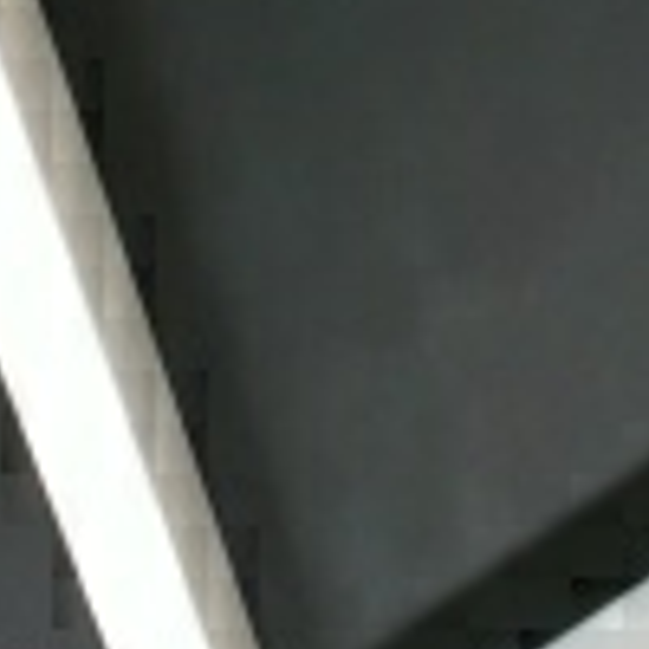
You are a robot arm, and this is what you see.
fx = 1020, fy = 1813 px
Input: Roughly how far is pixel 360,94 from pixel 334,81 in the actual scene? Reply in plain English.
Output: Pixel 360,94 and pixel 334,81 sit about 6 millimetres from each other.
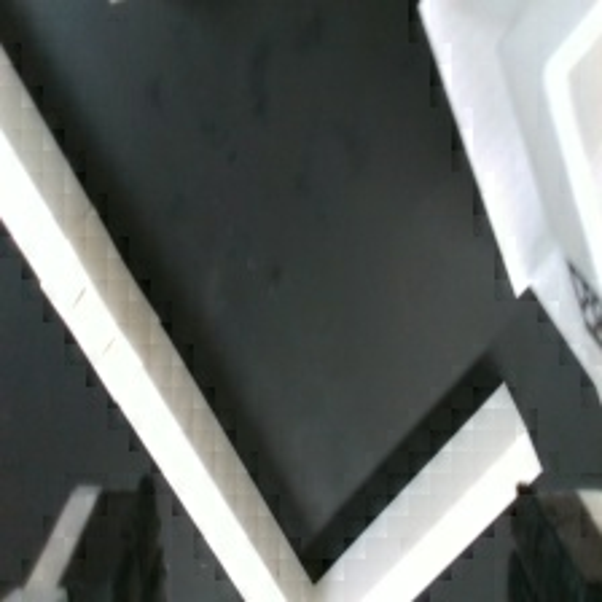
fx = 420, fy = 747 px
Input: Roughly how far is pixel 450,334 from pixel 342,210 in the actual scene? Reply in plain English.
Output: Pixel 450,334 and pixel 342,210 sit about 80 millimetres from each other.
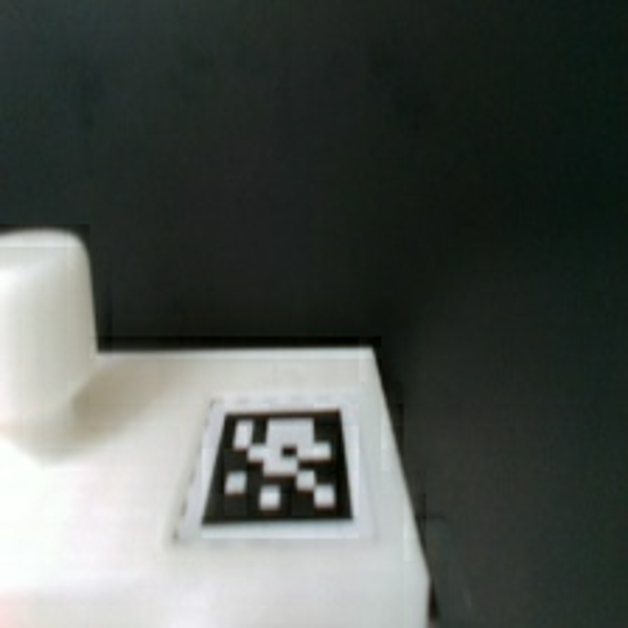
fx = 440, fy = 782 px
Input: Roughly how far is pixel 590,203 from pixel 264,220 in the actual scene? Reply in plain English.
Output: Pixel 590,203 and pixel 264,220 sit about 69 millimetres from each other.
